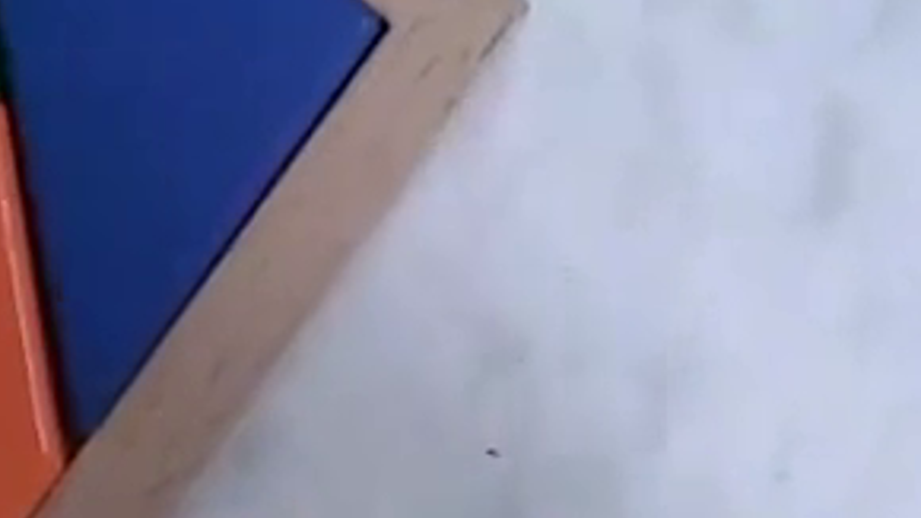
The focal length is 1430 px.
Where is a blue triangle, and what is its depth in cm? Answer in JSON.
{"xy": [176, 52], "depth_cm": 13.3}
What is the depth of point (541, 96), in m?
0.143
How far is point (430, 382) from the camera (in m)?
0.139
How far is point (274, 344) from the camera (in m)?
0.137
